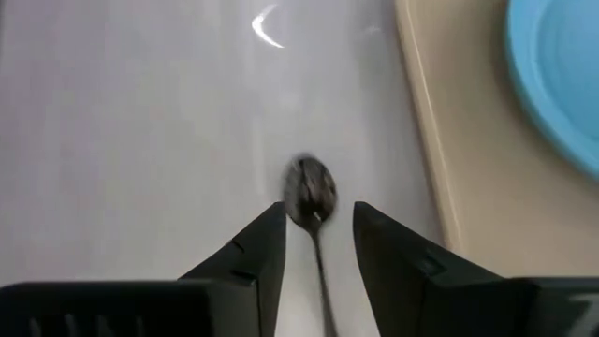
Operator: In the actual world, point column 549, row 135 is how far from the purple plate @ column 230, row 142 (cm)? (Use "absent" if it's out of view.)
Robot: absent
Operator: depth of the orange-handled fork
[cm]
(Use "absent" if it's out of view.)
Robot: absent
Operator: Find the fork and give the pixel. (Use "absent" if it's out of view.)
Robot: absent
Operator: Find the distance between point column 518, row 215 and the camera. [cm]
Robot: By my estimate, point column 518, row 215 is 21.4 centimetres from the camera.
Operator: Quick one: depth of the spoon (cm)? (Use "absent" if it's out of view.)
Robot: From the viewpoint of this photo, the spoon is 23.2 centimetres away.
